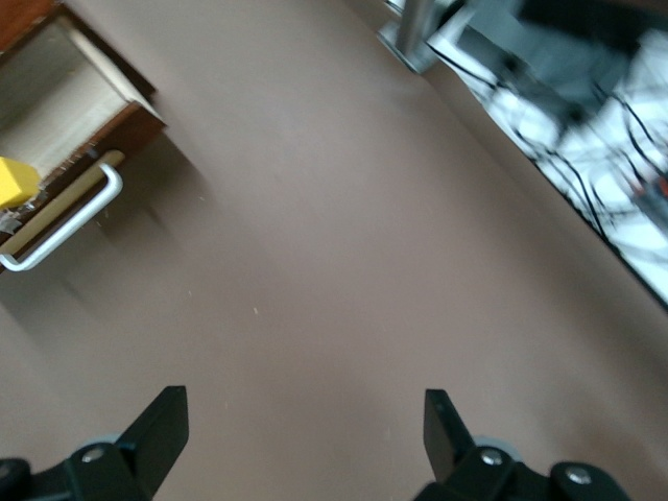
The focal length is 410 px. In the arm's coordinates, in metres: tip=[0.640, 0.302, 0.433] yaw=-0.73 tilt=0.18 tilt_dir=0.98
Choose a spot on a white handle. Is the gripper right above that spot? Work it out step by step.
White handle: at (100, 200)
Going straight down, the gripper lands at: (334, 312)
Error right in the picture ≈ -0.281 m
Error up in the picture ≈ 0.147 m
Picture right, in the arm's axes = (cos(yaw), sin(yaw)) = (cos(-0.73), sin(-0.73)) = (0.745, -0.667)
Picture up, in the arm's axes = (-sin(yaw), cos(yaw)) = (0.667, 0.745)
Move = error right × picture right + error up × picture up = -0.281 × (0.745, -0.667) + 0.147 × (0.667, 0.745) = (-0.111, 0.297) m
Target = tip + move = (0.640, 0.302) + (-0.111, 0.297) = (0.529, 0.599) m
Length of the move = √((-0.111)² + 0.297²) = 0.317 m
Lined up (within 0.02 m)? 0.317 ≥ 0.02, so no
